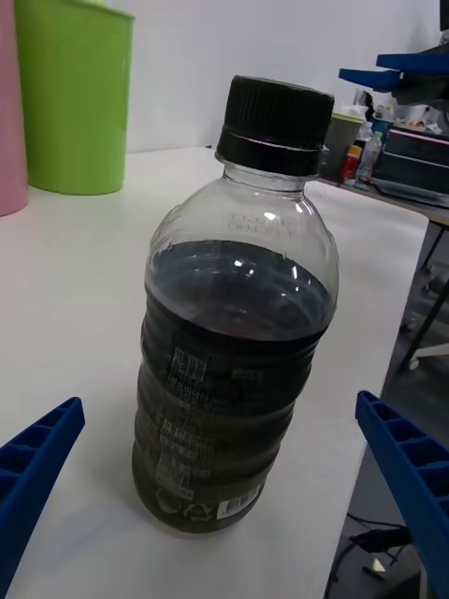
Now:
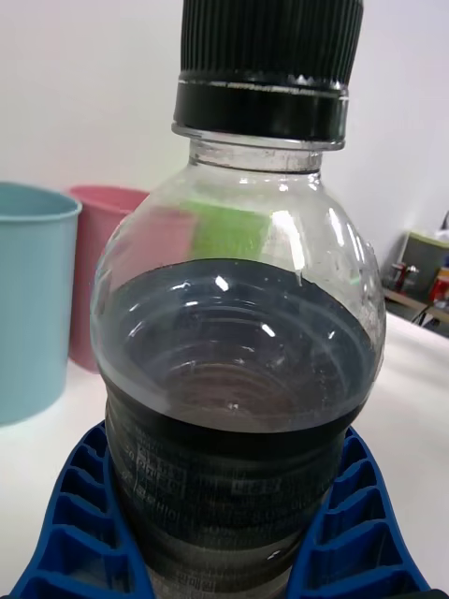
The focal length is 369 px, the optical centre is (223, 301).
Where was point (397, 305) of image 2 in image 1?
hidden
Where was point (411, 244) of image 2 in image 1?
hidden
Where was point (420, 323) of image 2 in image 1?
hidden
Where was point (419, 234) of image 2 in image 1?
hidden
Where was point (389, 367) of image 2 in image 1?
hidden
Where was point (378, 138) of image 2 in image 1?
out of view
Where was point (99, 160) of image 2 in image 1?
out of view
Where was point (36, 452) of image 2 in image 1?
out of view
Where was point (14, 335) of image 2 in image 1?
out of view
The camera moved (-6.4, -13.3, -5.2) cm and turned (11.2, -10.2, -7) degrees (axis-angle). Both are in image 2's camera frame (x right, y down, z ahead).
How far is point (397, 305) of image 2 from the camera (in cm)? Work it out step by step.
Same point in image 1: hidden, so can't triangulate
Depth by eye ≈ 161.3 cm
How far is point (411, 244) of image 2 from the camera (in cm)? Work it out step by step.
Same point in image 1: hidden, so can't triangulate
Depth by eye ≈ 159.1 cm
